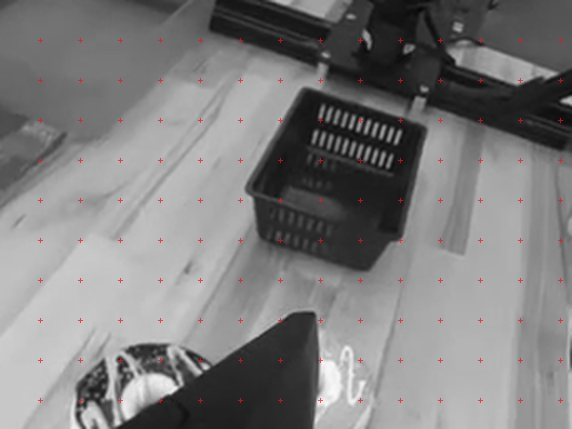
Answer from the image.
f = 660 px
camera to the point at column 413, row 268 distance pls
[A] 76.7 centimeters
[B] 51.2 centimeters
B
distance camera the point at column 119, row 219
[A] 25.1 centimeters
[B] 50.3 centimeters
B
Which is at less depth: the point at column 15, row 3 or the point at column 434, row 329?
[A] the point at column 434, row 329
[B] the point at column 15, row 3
A
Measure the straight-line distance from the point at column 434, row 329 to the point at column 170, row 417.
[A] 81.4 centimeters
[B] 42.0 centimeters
B
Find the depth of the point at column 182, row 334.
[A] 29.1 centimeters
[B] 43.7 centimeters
B
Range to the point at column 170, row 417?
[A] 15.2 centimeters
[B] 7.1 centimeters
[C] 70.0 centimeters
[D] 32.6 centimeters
B
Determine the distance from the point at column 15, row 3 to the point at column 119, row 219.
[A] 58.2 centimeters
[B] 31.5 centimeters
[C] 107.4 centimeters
B
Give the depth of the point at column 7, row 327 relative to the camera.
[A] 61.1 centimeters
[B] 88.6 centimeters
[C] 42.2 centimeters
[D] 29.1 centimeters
C
